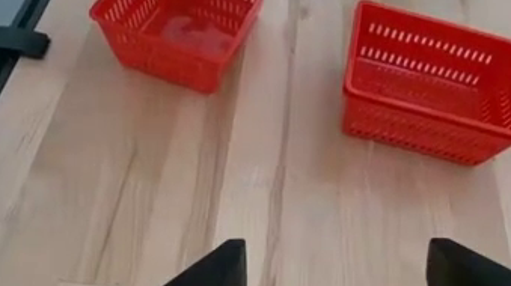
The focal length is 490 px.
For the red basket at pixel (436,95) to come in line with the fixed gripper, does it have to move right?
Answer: no
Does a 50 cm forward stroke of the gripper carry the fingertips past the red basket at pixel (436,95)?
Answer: yes
